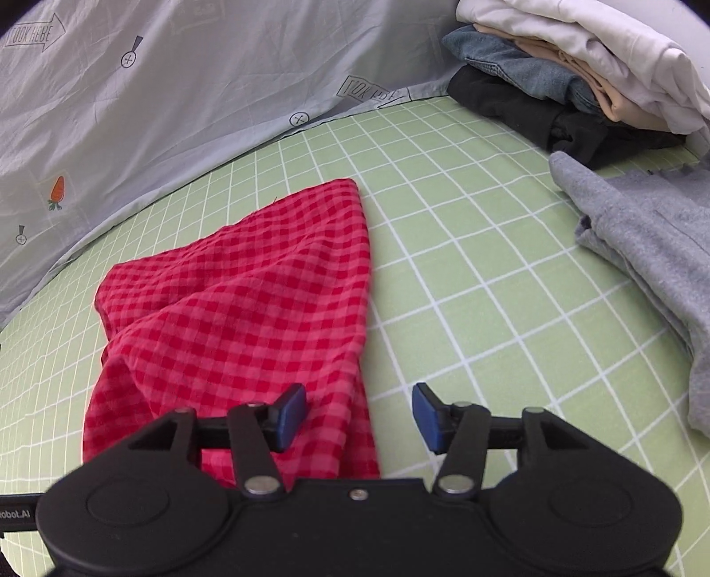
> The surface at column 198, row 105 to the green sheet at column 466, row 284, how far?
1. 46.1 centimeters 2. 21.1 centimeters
1.
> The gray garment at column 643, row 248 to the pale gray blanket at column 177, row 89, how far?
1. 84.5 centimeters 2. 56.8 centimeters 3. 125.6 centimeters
2.
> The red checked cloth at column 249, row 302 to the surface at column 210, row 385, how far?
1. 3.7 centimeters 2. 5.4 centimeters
2.
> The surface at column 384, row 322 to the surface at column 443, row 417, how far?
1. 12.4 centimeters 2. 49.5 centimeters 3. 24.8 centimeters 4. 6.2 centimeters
1.
